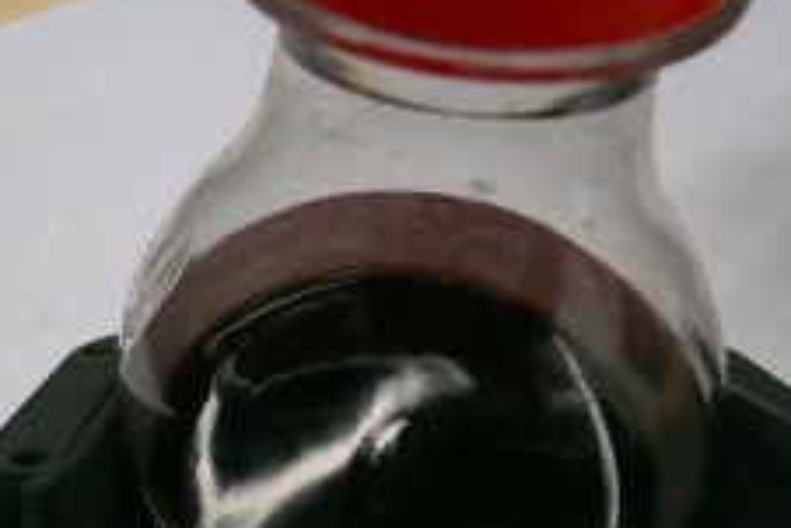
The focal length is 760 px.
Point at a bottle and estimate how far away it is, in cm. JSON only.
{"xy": [421, 351], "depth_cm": 6.7}
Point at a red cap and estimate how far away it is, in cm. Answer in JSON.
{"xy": [470, 1], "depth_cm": 4.9}
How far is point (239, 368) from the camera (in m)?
0.071
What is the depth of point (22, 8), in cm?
40.5
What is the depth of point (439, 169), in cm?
6.1
